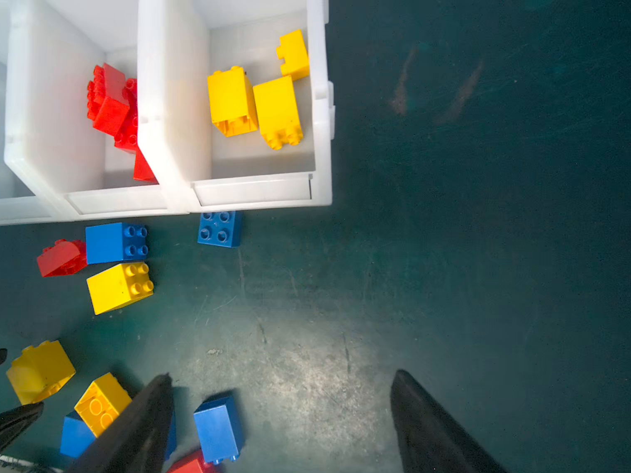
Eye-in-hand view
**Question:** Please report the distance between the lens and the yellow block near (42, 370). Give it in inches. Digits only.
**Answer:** 10.3

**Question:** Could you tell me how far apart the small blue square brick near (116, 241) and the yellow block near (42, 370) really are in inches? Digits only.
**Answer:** 5.4

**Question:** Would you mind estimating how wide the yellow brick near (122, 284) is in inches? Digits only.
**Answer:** 1.4

